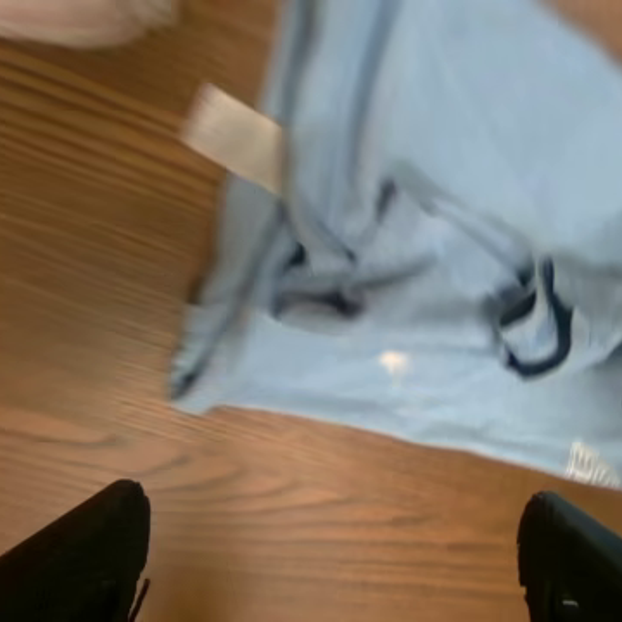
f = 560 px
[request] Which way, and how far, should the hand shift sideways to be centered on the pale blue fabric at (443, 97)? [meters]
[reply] right 0.044 meters
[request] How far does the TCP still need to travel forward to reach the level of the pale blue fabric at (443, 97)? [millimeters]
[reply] around 177 millimeters
